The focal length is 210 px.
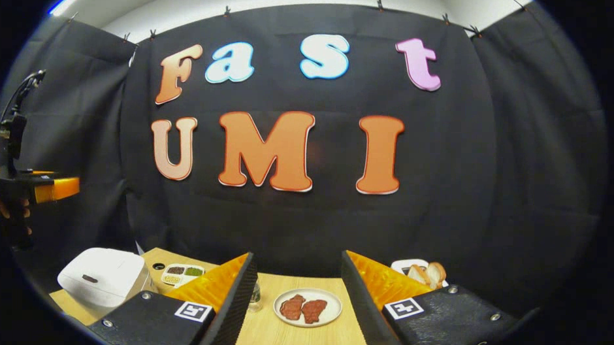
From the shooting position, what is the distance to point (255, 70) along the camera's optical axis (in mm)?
764

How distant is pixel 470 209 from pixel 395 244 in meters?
0.407

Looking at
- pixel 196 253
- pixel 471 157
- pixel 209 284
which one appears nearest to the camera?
pixel 209 284

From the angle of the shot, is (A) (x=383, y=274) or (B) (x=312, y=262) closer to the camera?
(A) (x=383, y=274)

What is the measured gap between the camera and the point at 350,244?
31.01 inches

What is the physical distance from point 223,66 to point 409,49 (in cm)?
87.7

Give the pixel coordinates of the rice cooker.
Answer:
(98, 276)

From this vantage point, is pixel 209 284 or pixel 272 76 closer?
pixel 209 284

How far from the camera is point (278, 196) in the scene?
791 millimetres

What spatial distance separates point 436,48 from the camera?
726 millimetres

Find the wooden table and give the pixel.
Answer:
(280, 334)

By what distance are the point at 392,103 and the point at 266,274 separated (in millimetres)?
910

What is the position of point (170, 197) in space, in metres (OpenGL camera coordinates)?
(-0.667, -0.150, -0.870)

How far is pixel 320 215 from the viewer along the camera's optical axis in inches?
31.05

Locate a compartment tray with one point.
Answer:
(182, 273)

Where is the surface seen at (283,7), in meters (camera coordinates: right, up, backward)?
(-0.100, 0.940, -0.734)

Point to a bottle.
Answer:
(256, 292)

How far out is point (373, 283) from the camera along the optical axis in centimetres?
10.0

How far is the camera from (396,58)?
734 mm

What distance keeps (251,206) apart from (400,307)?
784 mm

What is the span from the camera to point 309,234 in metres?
0.796
